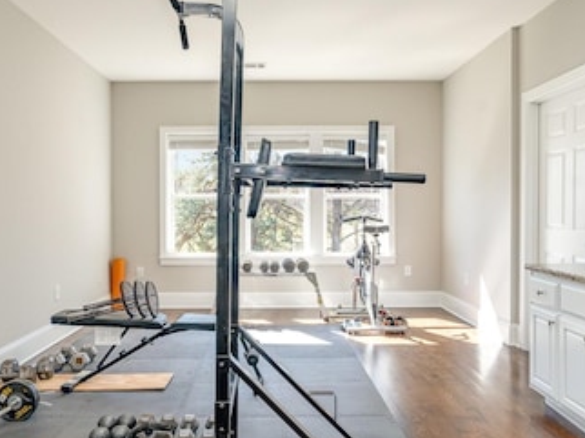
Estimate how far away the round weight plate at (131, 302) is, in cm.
318.4
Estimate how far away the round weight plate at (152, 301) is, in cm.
329.1
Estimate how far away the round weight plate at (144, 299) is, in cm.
321.9
